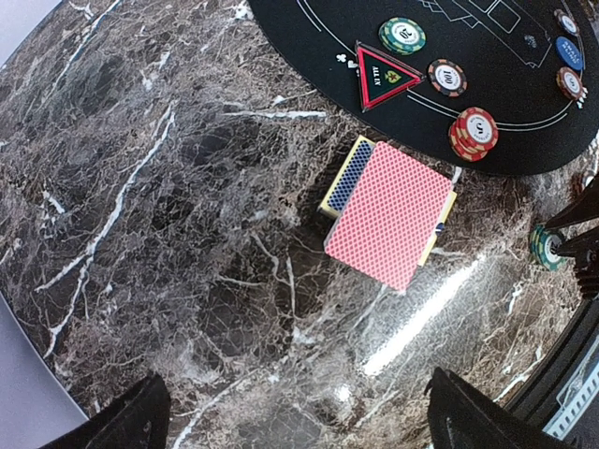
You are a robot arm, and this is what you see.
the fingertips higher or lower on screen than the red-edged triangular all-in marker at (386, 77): lower
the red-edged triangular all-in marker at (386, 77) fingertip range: 25.3 cm
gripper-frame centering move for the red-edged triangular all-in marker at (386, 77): right by 7.8 cm, then up by 10.3 cm
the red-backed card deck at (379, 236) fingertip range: 14.0 cm
